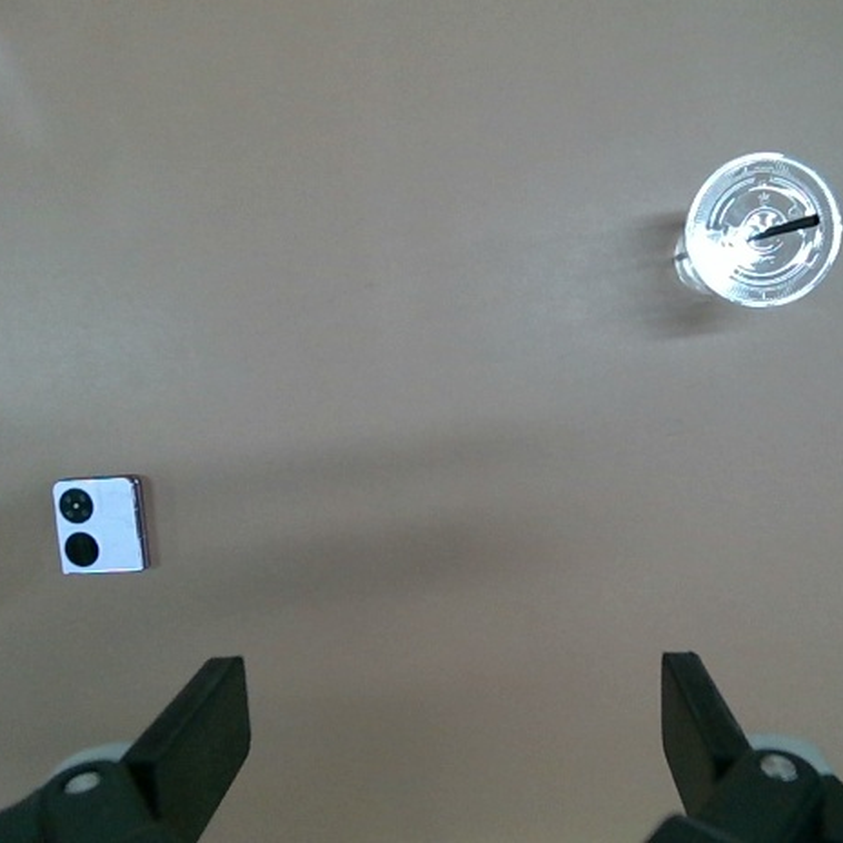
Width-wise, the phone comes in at 80 millimeters.
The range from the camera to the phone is 616 millimeters.
